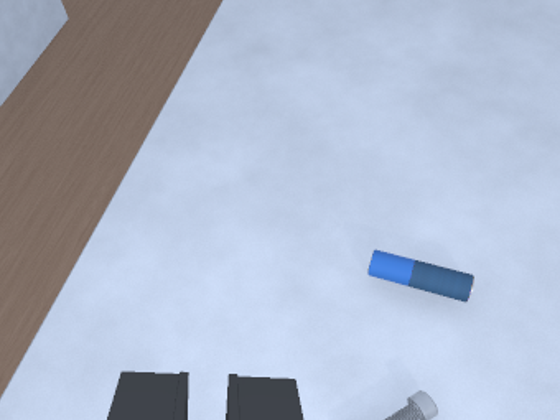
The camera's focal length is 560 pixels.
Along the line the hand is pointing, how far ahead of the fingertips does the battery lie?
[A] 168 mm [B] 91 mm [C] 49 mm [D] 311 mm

A

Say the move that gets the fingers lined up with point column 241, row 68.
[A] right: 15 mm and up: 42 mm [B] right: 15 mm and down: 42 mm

A

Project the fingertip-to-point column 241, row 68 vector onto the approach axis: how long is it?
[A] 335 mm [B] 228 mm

A

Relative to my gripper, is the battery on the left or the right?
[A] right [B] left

A

